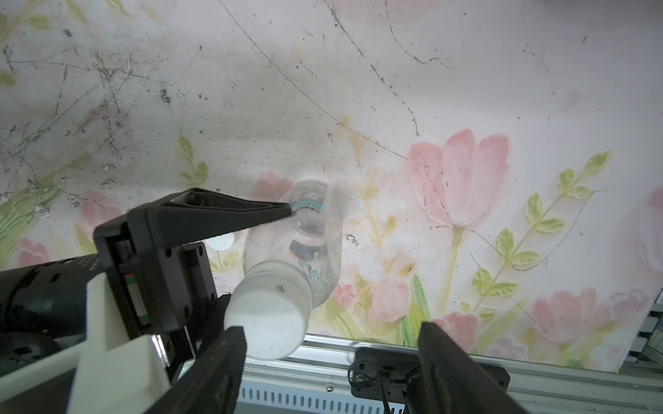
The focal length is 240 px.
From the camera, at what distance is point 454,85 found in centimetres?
23.0

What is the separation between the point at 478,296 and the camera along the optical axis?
292 mm

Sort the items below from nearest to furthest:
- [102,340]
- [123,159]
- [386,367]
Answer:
[102,340] → [123,159] → [386,367]

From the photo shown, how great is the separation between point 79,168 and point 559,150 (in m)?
0.535

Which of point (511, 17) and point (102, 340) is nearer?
point (102, 340)

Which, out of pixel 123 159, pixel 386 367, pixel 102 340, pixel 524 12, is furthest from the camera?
pixel 386 367

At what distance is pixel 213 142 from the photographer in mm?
260

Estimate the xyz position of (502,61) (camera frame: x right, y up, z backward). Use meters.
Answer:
(0.162, 0.129, -0.222)

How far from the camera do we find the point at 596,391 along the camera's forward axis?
318mm

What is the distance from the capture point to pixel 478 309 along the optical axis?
0.297m

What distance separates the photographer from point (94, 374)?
7.7cm

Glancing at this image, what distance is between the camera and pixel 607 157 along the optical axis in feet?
0.786

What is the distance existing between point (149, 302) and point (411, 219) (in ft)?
0.790

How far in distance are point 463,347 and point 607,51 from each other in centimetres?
33.1

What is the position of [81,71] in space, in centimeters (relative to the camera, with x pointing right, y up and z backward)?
(-26.9, 13.6, -24.7)

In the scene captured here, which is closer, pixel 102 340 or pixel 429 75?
pixel 102 340

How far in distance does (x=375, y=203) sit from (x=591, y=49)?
0.777 ft

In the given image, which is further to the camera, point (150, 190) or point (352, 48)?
point (150, 190)

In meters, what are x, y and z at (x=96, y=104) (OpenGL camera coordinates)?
(-0.261, 0.106, -0.256)

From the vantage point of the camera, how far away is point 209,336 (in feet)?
0.545

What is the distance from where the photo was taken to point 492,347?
0.311 metres

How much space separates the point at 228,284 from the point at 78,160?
0.223 metres

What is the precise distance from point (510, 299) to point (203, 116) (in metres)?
0.409
